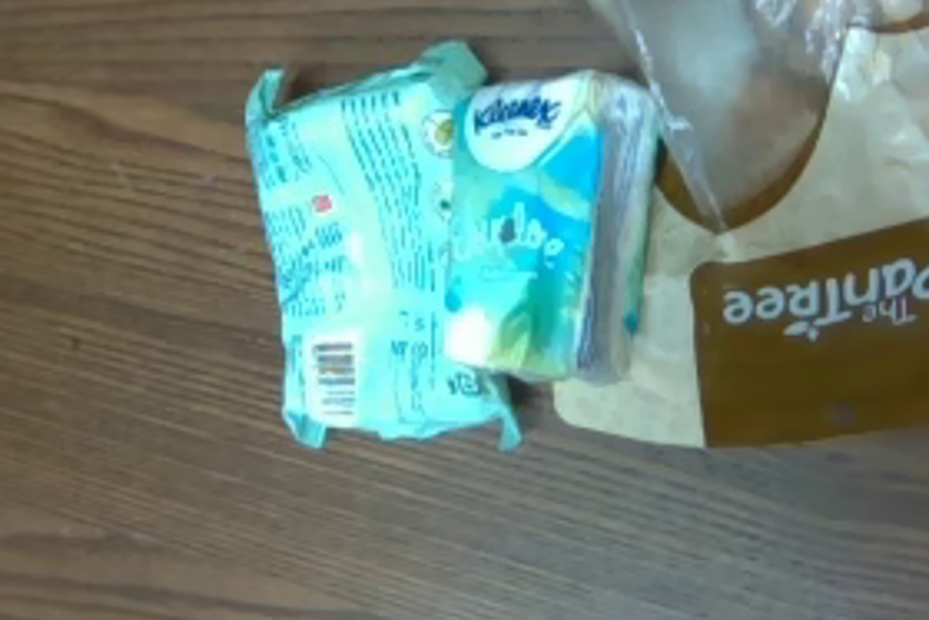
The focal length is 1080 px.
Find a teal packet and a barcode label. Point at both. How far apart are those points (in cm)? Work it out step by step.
Teal packet: at (353, 147), depth ≈ 30.4 cm
Barcode label: at (330, 353), depth ≈ 33.4 cm
Gap across the image ≈ 6.0 cm
Depth gap = 33.4 - 30.4 = 3.0 cm
Straight-line distance = √(gap across the image² + depth gap²) = √(6.0² + 3.0²) = 6.7 cm
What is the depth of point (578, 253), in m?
0.258
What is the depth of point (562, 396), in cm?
31.4
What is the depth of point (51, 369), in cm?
40.6
